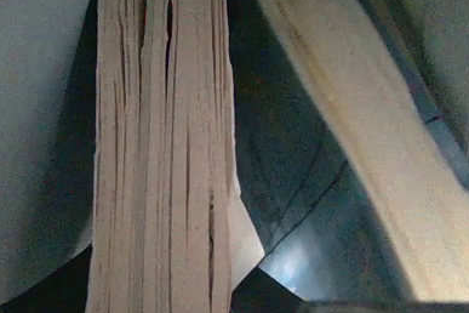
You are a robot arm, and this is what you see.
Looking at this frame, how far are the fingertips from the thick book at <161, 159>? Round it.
7 cm away.
